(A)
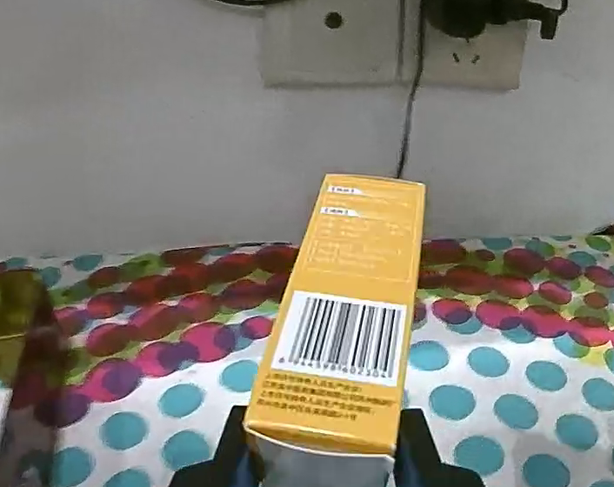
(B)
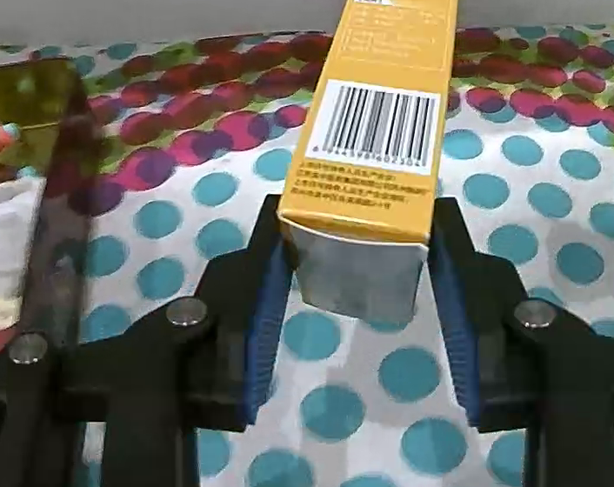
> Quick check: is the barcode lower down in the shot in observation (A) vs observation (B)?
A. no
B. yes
B.
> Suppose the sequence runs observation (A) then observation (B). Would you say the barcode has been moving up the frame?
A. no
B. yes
B.
